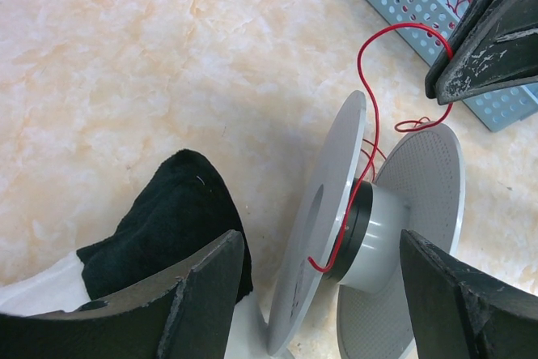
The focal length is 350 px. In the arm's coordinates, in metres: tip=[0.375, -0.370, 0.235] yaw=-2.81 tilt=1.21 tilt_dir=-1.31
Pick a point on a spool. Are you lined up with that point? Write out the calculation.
Spool: at (414, 198)
Where the gripper would land if it went straight down: (307, 255)
Offset right in the picture ≈ 0.081 m
Offset up in the picture ≈ 0.047 m
Picture right, in the arm's axes = (cos(yaw), sin(yaw)) = (cos(-2.81), sin(-2.81)) = (-0.946, -0.326)
Picture up, in the arm's axes = (-sin(yaw), cos(yaw)) = (0.326, -0.946)
Move = offset right × picture right + offset up × picture up = 0.081 × (-0.946, -0.326) + 0.047 × (0.326, -0.946) = (-0.061, -0.071) m
New position = tip + move = (0.375, -0.370) + (-0.061, -0.071) = (0.314, -0.441) m
Distance to move = √((-0.061)² + (-0.071)²) = 0.094 m
Lined up (within 0.02 m)? 0.094 ≥ 0.02, so no
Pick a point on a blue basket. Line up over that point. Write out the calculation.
Blue basket: at (505, 105)
Where the gripper would land if it went straight down: (307, 255)
Offset right in the picture ≈ 0.255 m
Offset up in the picture ≈ 0.205 m
Picture right, in the arm's axes = (cos(yaw), sin(yaw)) = (cos(-2.81), sin(-2.81)) = (-0.946, -0.326)
Picture up, in the arm's axes = (-sin(yaw), cos(yaw)) = (0.326, -0.946)
Move = offset right × picture right + offset up × picture up = 0.255 × (-0.946, -0.326) + 0.205 × (0.326, -0.946) = (-0.174, -0.277) m
New position = tip + move = (0.375, -0.370) + (-0.174, -0.277) = (0.201, -0.647) m
Distance to move = √((-0.174)² + (-0.277)²) = 0.327 m
Already lined up (within 0.02 m)? 0.327 ≥ 0.02, so no
